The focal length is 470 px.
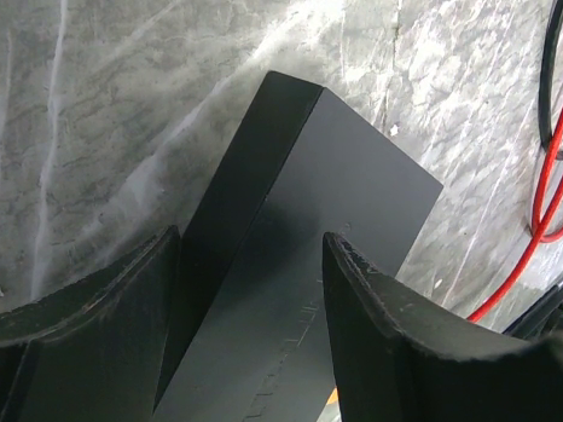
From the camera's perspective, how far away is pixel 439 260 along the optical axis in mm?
302

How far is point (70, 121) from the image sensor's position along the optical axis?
11.6 centimetres

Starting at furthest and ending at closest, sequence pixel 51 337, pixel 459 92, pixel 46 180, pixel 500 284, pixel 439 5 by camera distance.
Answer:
pixel 500 284, pixel 459 92, pixel 439 5, pixel 46 180, pixel 51 337

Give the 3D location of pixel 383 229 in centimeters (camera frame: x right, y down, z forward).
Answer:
(4.0, 0.7, 18.5)

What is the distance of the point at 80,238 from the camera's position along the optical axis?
13.1 centimetres

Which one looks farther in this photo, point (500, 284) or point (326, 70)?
point (500, 284)

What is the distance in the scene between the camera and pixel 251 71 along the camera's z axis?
14.7cm

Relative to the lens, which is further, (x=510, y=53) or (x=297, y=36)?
(x=510, y=53)

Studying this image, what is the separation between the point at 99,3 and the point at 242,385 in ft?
0.416

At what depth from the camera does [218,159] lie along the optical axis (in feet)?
0.499

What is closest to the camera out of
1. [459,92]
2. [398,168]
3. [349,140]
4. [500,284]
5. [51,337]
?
[51,337]

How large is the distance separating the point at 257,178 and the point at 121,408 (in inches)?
2.77

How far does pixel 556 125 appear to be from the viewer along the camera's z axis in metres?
0.343

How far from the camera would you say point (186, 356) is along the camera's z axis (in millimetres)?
141

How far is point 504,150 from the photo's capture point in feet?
0.991

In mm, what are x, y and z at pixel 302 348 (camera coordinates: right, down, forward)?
(8, 52, 182)

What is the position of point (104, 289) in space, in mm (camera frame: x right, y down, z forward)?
(-35, 16, 94)

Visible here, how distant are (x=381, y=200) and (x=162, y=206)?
8.0cm

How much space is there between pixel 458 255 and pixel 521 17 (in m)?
0.151

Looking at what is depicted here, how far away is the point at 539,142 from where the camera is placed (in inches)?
13.32

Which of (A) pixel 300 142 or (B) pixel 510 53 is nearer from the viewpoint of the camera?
(A) pixel 300 142

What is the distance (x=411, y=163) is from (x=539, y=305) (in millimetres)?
432
